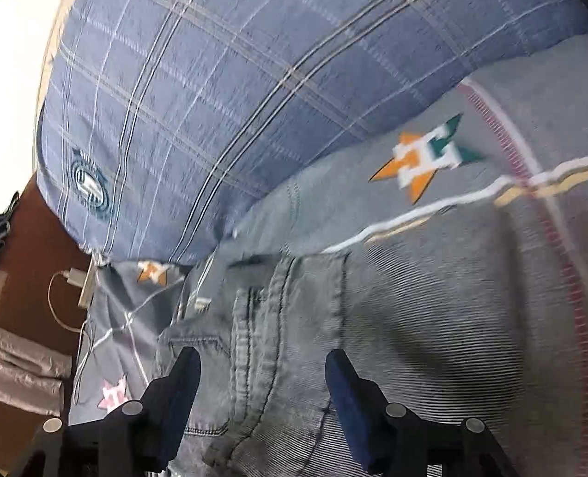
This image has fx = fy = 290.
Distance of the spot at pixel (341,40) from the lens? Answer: Its depth is about 22.4 cm.
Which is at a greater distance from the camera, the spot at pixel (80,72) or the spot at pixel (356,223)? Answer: The spot at pixel (80,72) sits farther back.
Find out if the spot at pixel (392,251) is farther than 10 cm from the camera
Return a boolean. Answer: true
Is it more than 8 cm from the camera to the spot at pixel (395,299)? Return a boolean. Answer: true
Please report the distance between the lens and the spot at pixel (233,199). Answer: It's roughly 40.0 cm from the lens.
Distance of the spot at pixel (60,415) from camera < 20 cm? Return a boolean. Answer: false
